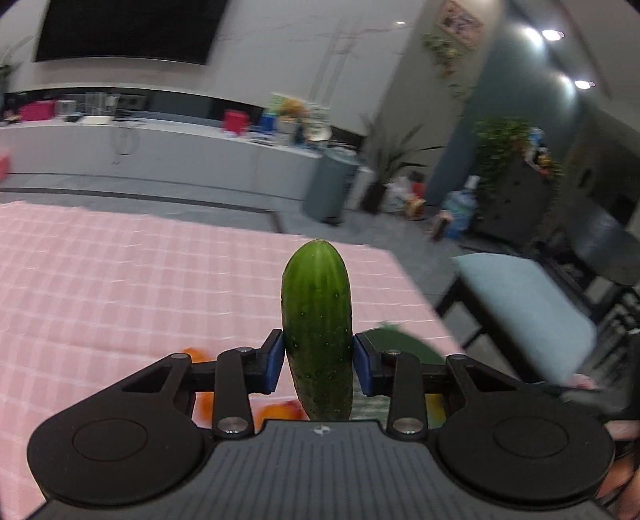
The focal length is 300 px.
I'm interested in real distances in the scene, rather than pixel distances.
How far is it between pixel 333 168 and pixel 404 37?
3.845ft

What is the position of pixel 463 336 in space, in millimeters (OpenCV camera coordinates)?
(685, 335, 1302)

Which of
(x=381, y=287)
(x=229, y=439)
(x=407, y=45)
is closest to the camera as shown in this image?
(x=229, y=439)

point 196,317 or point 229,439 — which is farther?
point 196,317

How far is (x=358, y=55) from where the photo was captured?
159.0 cm

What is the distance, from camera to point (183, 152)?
1441 millimetres

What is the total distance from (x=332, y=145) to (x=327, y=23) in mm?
853

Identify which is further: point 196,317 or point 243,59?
point 243,59

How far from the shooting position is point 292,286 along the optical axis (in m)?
0.12

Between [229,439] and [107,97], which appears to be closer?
[229,439]

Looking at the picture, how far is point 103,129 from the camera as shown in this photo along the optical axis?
1166mm

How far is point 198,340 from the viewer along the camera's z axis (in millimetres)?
368

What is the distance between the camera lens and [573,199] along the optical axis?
720mm

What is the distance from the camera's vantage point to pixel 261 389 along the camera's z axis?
101 mm

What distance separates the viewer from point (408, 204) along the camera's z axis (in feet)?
7.53

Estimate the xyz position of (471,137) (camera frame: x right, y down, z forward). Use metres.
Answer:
(1.307, -1.141, 2.207)

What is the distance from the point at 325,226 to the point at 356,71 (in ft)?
3.54

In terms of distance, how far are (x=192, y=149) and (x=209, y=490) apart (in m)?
1.72

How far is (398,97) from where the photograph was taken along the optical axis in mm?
1853

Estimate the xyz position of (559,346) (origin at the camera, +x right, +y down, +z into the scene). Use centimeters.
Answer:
(53.8, 18.0, 49.8)

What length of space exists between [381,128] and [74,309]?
2.11 metres

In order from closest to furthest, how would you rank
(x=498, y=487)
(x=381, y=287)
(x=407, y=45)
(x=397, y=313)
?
1. (x=498, y=487)
2. (x=397, y=313)
3. (x=381, y=287)
4. (x=407, y=45)

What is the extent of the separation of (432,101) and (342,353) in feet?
7.81
